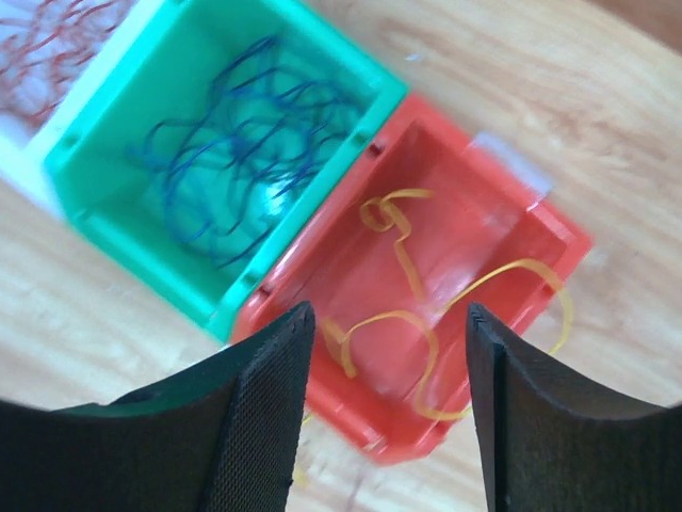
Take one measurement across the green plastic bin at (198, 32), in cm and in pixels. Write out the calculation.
Actual size ~ 12.0 cm
Edge pixels: (116, 65), (313, 211)
Apparent size = sqrt((313 - 116)**2 + (211 - 65)**2) = 245 px
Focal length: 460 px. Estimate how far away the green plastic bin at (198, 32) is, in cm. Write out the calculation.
Depth = focal length * actual size / apparent size = 460 * 12.0 / 245 = 22.5 cm
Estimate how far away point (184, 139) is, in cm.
29.5
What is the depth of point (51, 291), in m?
0.307
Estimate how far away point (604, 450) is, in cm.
4.8
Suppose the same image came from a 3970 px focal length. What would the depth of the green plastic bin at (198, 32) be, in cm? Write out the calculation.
Depth = focal length * actual size / apparent size = 3970 * 12.0 / 245 = 194.4 cm
